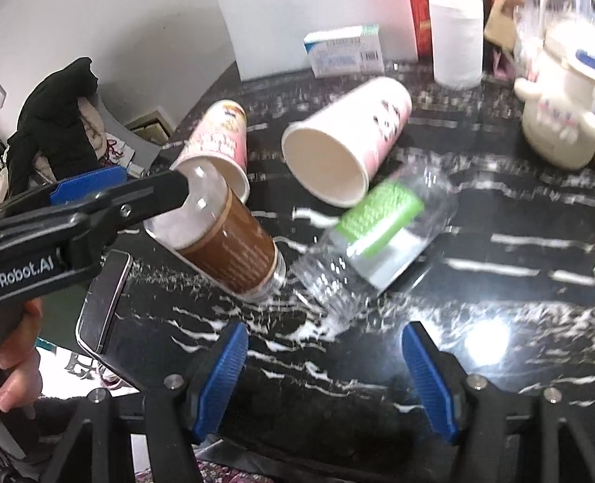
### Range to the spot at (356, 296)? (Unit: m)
About 0.180m

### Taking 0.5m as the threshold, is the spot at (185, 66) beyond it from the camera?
Yes

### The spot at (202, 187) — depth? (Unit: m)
About 0.159m

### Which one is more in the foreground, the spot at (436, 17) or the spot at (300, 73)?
The spot at (436, 17)

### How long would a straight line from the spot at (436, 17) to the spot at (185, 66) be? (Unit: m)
About 0.789m

